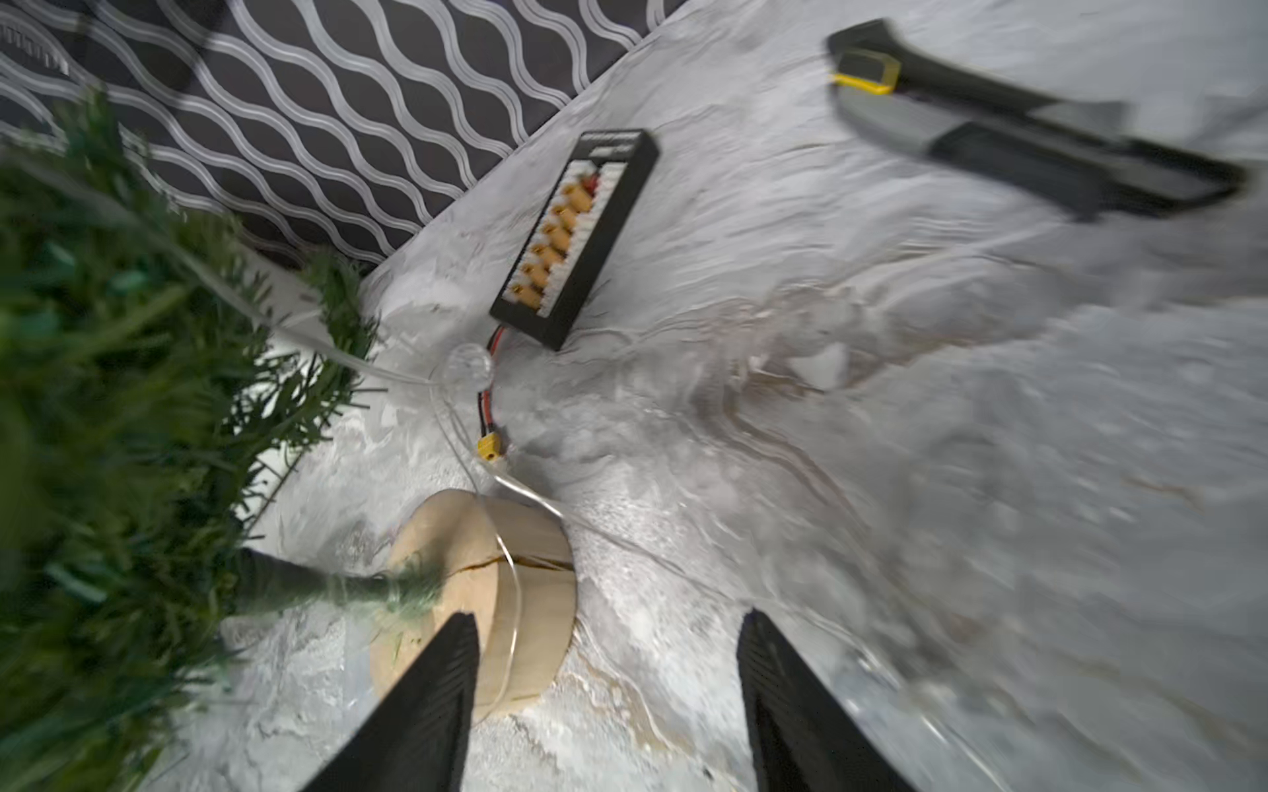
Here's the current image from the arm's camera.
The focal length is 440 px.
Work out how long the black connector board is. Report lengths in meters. About 0.142 meters, I think.
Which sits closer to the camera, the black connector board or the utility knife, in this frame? I'd say the utility knife.
